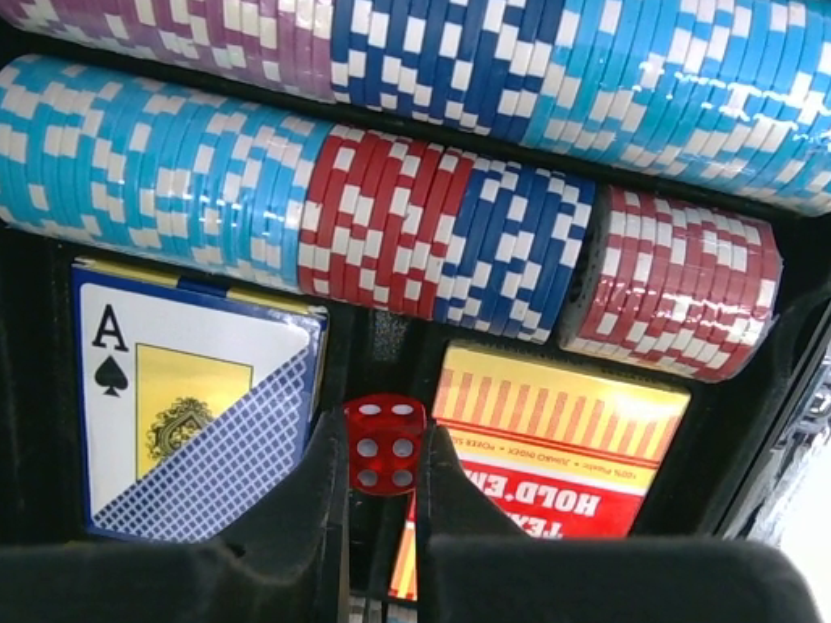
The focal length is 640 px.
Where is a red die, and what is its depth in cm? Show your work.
Pixel: (385, 423)
Opposite edges: (385, 394), (385, 495)
Span in the image = 495 - 394 = 101 px
Actual span ≈ 2.4 cm
Depth = focal length * actual span / span in the image = 640 * 2.4 / 101 = 15.2 cm
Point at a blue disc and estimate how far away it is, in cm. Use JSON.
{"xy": [568, 26], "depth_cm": 11.1}
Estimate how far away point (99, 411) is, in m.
0.177
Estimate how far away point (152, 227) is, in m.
0.132
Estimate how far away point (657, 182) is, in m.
0.143
